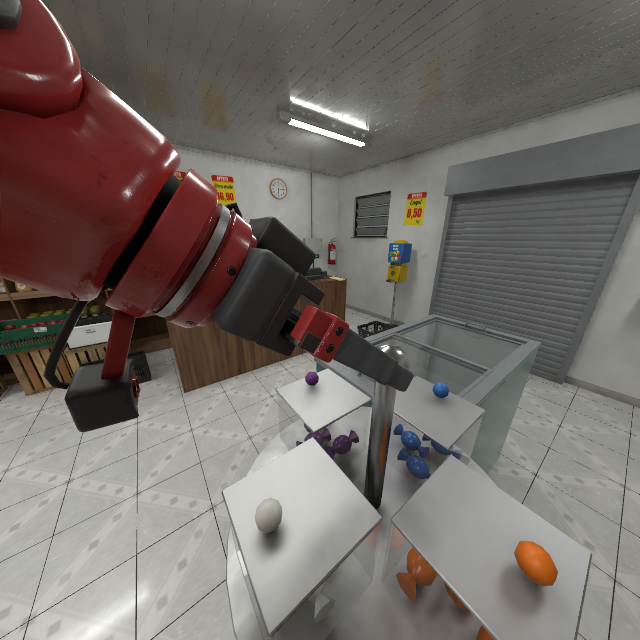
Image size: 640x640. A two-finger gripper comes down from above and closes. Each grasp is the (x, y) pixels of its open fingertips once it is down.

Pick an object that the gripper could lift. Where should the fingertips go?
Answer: [[243, 532], [293, 514]]

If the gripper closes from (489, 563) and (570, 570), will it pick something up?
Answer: Yes

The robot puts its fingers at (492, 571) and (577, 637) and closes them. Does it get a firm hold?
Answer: No

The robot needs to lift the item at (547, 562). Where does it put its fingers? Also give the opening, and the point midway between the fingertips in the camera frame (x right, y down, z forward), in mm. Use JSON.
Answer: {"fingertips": [[496, 538], [573, 608]], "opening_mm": 45, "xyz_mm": [157, 185, 171]}

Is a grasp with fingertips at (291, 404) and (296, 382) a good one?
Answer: No

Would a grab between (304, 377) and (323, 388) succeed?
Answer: Yes

